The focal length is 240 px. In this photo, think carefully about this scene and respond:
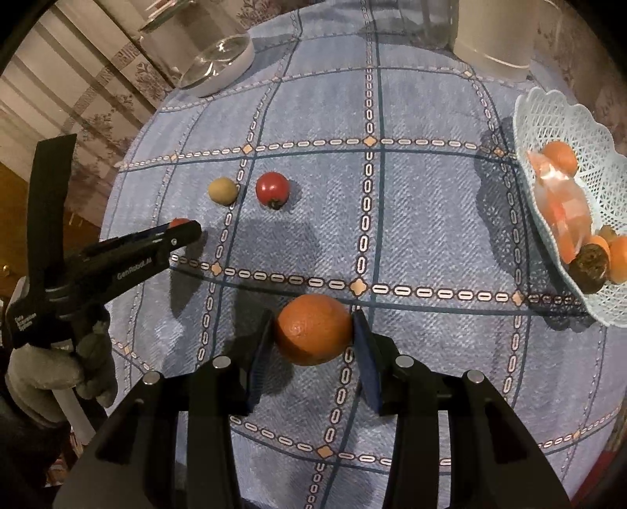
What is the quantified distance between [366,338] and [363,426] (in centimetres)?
9.9

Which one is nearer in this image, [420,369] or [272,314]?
[420,369]

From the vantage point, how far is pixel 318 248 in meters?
0.186

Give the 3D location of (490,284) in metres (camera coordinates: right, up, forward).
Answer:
(0.129, -0.021, 0.138)

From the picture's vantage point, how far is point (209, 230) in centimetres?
22.5

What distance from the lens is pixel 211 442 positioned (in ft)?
0.145

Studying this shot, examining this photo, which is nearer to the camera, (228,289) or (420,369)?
(420,369)

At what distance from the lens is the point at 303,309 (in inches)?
4.35

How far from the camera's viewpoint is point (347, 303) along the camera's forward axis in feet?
0.553

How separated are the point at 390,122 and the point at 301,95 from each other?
112mm

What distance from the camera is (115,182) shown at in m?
0.301

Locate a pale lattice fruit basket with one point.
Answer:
(549, 109)

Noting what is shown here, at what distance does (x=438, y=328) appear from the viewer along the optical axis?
0.473ft

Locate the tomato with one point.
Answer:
[179,222]

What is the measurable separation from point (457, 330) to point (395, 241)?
8.0 cm

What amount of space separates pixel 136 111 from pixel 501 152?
0.854m

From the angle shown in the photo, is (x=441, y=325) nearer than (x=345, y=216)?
Yes

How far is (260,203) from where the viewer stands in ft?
0.700

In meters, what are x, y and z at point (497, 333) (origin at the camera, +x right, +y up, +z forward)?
(0.133, -0.055, 0.127)
